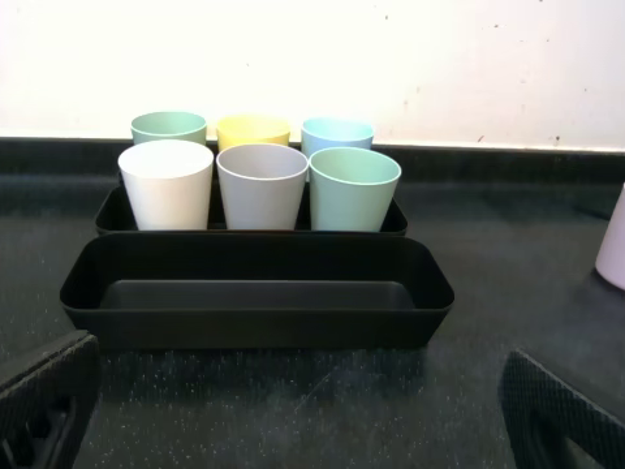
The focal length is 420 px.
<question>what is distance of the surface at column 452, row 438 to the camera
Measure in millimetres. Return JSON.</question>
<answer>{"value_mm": 247}</answer>
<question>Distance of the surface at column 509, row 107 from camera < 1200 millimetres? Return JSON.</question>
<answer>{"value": true}</answer>
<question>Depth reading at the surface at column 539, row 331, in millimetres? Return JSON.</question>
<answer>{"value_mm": 332}</answer>
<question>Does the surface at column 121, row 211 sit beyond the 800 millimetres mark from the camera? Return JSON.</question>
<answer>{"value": false}</answer>
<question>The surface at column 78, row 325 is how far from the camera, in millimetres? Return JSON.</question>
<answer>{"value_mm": 252}</answer>
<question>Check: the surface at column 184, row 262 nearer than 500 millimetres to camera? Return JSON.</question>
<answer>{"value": true}</answer>
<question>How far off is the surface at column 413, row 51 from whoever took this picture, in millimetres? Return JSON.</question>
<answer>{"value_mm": 456}</answer>
